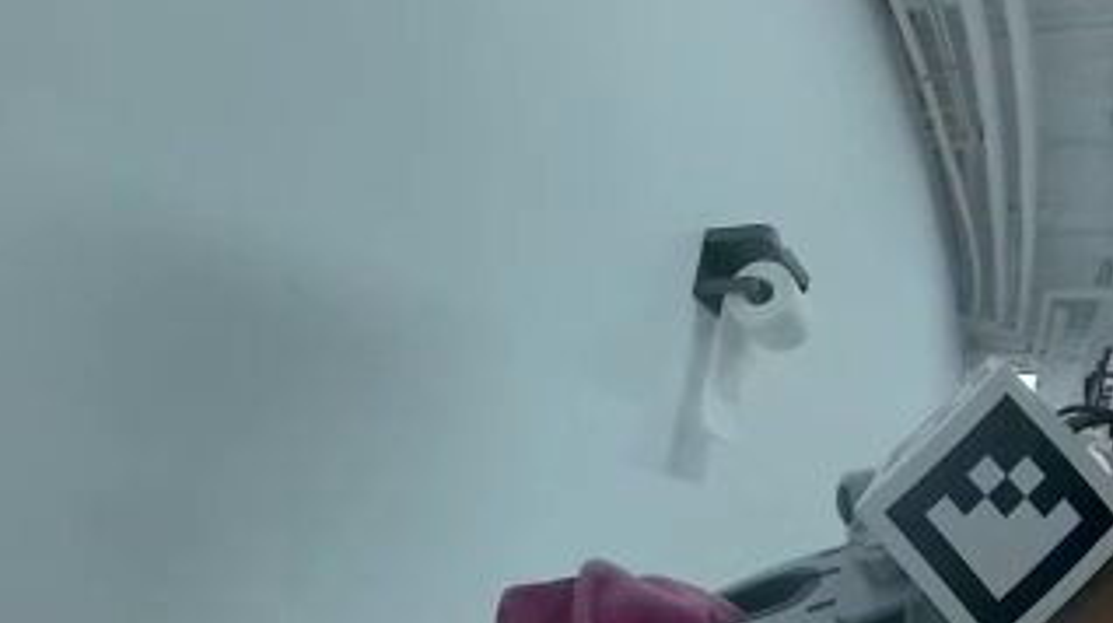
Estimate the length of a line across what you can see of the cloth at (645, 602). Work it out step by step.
Real span ≈ 10.5 cm
Endpoints: (498, 602), (733, 602)
Span in the image = 733 − 498 = 235 px
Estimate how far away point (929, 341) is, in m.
2.175
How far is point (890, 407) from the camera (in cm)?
162.2
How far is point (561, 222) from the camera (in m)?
0.503
